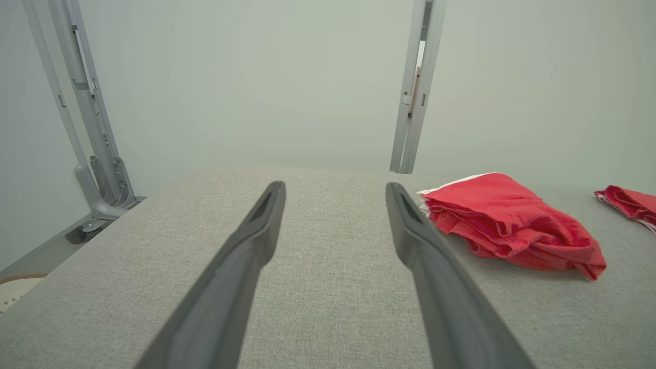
Q: Let me know whether the point at (x=528, y=215) is farther from the camera than 0.6 m.
A: No.
Q: Distance of the point at (x=525, y=87) relative to the point at (x=443, y=84)? Roughly is fine. Tell me briefly.
A: About 0.24 m.
Q: Tell me the distance from the camera to the point at (x=378, y=14). Roughly is fine. Tell me briefly.
A: About 0.67 m.
Q: Work out which of the point at (x=597, y=305) and the point at (x=525, y=87) is closer to the camera. Answer in a sentence.
A: It's the point at (x=597, y=305).
Q: How far is it from the point at (x=597, y=305) over to the point at (x=378, y=14)? Roughly is fine. Tell me briefly.
A: Roughly 0.73 m.
Q: Verify: the point at (x=273, y=295) has smaller depth from the camera than the point at (x=165, y=171).
A: Yes.
